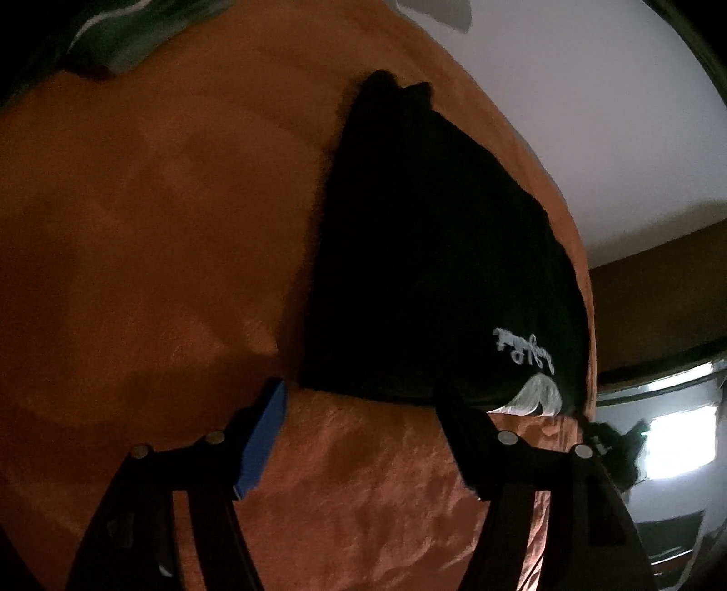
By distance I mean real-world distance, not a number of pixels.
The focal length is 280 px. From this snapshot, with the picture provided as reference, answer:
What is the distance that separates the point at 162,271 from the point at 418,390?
121 millimetres

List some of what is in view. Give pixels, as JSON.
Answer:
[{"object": "green cloth", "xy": [113, 41]}, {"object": "orange blanket", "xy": [136, 227]}, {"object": "black garment", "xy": [432, 272]}]

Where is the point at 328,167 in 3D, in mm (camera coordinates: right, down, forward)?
(-19, -78, 143)

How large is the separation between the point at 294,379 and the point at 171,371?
51 mm

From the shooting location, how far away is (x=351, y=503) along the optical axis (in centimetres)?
11.5

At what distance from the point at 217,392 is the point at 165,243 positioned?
0.201 feet

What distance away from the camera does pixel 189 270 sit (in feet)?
0.31

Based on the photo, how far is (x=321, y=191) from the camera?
0.14 metres

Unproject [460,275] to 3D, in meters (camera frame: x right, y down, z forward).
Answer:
(0.056, -0.018, 0.152)

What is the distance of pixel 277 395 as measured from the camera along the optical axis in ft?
0.31

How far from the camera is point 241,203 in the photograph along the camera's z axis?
4.36 inches

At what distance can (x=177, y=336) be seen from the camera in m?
0.09

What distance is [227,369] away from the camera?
9.7 cm

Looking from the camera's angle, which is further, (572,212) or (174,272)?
(572,212)

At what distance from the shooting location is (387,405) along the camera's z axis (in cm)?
13.9

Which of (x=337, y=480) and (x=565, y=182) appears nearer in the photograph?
(x=337, y=480)

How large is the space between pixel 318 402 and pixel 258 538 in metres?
0.07
